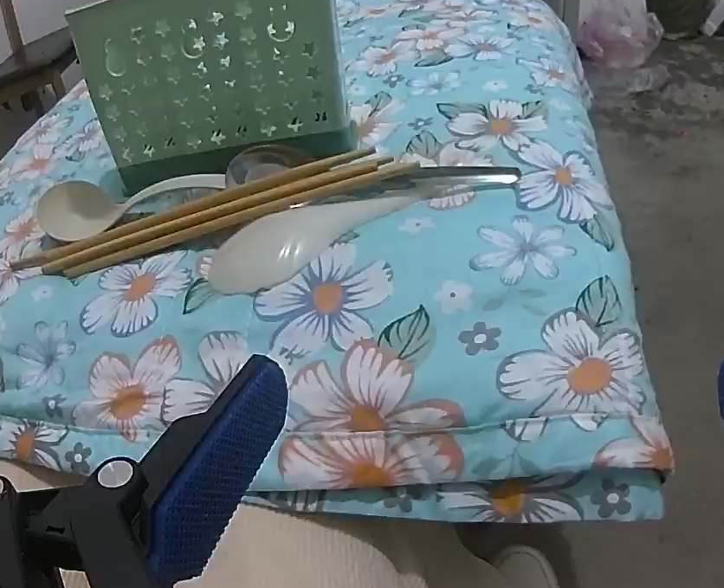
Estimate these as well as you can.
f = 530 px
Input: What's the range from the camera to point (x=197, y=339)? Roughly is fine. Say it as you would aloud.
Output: Twenty-six centimetres
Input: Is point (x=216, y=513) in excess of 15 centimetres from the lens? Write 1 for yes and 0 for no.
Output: 0
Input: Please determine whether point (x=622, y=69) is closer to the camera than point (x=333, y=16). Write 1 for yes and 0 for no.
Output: 0
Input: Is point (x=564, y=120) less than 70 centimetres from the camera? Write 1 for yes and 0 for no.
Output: 1
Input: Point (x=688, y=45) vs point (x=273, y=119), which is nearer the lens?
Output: Point (x=273, y=119)
